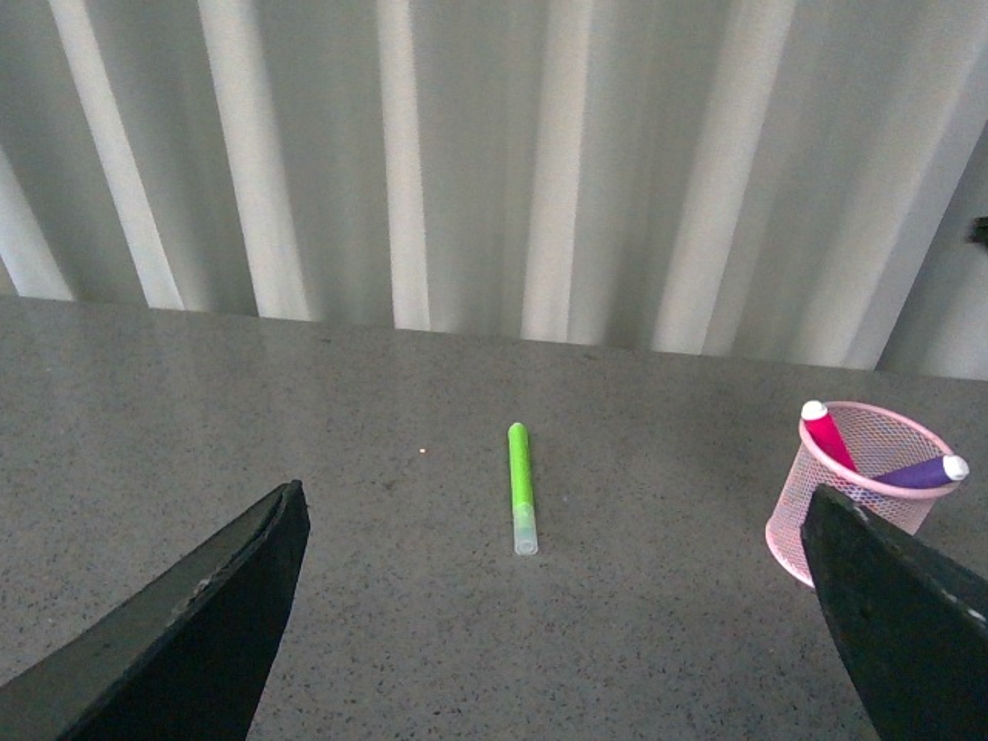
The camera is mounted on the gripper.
The arm's lateral step to align the jaws with the pink pen near column 818, row 420 is 7.9 inches to the right.
The photo places the pink pen near column 818, row 420 at a depth of 15.5 inches.
